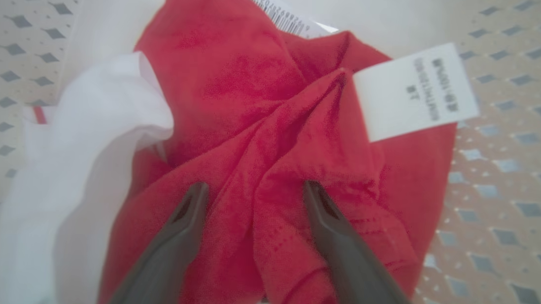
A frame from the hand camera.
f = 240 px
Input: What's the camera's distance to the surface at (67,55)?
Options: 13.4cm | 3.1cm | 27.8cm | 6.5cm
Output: 13.4cm
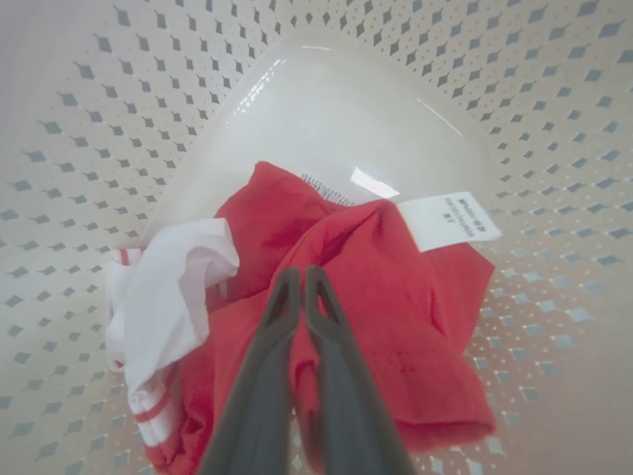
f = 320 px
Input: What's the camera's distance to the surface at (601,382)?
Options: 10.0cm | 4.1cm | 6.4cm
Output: 10.0cm
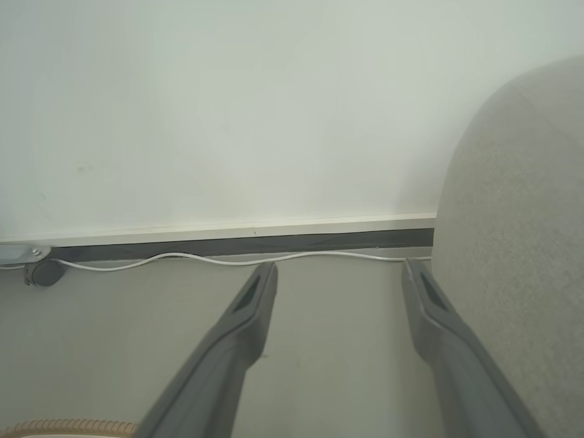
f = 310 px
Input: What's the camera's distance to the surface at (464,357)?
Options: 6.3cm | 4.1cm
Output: 6.3cm
